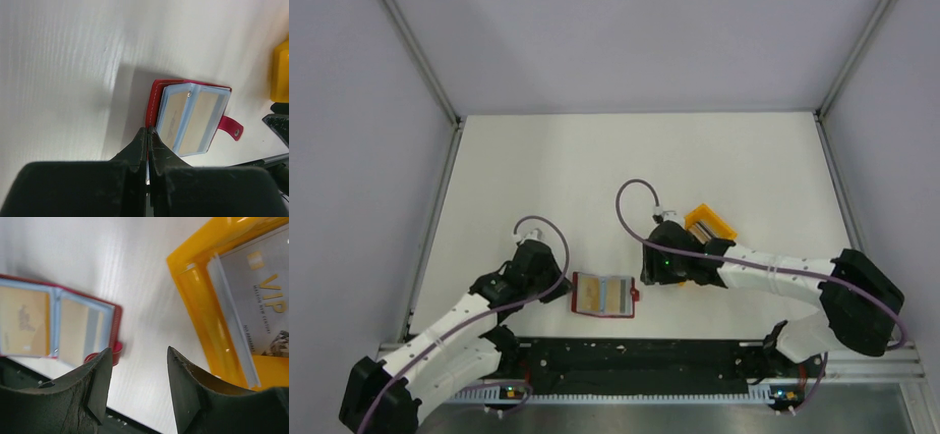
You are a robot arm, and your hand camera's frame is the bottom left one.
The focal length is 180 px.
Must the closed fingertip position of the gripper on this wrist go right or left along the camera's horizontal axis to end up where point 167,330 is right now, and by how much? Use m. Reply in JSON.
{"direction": "right", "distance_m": 0.027}

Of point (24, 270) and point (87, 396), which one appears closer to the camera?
point (87, 396)

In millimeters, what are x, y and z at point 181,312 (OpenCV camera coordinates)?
(35, -14, 170)

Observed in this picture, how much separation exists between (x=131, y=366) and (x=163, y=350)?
0.047 metres

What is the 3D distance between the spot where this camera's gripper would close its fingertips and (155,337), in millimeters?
42

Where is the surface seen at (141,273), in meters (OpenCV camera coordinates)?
(-0.003, -0.051, 0.170)

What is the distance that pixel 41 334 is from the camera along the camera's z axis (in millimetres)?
220

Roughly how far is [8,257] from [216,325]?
0.253 metres

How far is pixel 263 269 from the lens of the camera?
0.120 meters

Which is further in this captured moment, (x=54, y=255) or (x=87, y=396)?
(x=54, y=255)

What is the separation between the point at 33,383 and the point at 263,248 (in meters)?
0.339

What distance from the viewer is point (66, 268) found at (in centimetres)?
19.6

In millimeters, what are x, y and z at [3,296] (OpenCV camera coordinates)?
(-160, -35, 198)

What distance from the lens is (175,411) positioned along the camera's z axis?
116 mm

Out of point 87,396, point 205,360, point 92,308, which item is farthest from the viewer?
point 92,308

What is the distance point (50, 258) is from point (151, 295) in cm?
12.4

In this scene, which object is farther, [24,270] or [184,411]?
[24,270]

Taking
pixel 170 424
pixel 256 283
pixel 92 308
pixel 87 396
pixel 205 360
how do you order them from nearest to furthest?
pixel 87 396
pixel 256 283
pixel 205 360
pixel 92 308
pixel 170 424

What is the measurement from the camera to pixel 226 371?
132 millimetres

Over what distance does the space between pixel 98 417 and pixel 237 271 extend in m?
0.135

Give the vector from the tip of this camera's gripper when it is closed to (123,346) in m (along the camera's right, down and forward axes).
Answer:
(-0.020, 0.003, 0.056)

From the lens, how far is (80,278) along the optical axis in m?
0.194

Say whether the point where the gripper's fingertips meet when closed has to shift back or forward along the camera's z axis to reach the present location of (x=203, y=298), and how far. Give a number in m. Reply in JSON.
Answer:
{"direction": "back", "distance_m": 0.030}

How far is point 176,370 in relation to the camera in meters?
0.110

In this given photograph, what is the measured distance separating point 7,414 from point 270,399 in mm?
54

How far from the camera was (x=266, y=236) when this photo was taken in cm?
11.3

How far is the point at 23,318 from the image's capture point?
8.27 inches
